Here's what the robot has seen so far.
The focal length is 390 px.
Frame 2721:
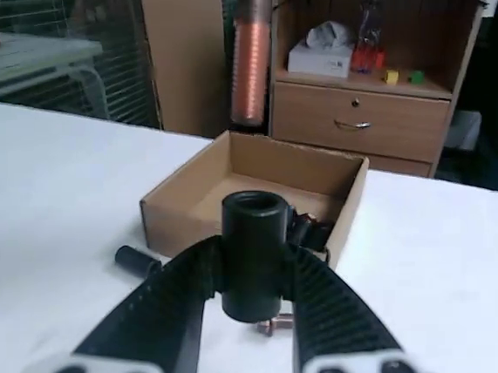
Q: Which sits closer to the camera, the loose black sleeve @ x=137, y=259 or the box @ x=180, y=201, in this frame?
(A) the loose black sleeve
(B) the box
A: A
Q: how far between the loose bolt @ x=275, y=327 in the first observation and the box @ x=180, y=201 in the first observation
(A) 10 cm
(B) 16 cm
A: B
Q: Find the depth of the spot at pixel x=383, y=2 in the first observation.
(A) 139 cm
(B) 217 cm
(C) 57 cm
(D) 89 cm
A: A
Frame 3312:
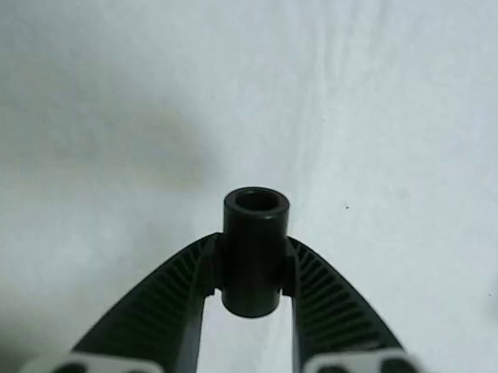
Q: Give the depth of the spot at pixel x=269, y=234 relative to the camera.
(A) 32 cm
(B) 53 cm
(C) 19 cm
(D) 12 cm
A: D
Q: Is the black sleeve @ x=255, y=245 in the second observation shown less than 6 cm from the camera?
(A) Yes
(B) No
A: B
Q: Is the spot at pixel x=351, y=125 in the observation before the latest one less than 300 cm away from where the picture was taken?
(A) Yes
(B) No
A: A
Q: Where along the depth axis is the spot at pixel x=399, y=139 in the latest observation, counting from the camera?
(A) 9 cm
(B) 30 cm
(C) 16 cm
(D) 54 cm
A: C
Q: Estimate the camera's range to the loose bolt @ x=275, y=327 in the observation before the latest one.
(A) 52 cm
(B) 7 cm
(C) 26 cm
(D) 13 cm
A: C
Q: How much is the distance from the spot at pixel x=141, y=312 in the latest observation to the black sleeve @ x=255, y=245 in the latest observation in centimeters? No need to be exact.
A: 4 cm
